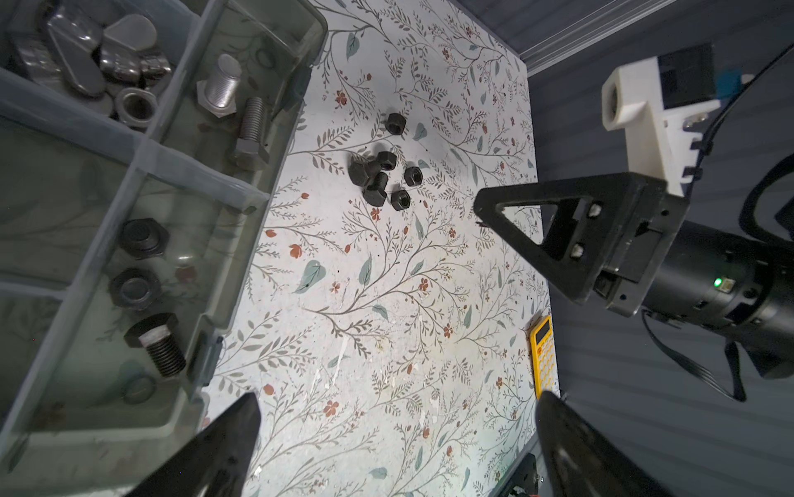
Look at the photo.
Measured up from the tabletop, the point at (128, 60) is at three centimetres.
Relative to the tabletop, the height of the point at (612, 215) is twenty-one centimetres.
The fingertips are sixteen centimetres off the tabletop.
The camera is twenty-four centimetres above the tabletop.
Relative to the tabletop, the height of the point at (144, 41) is three centimetres.
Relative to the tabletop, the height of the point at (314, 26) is four centimetres.
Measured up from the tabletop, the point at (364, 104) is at zero centimetres.
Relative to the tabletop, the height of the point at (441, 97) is zero centimetres.
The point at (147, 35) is three centimetres above the tabletop.
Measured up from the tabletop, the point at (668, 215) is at twenty-three centimetres.
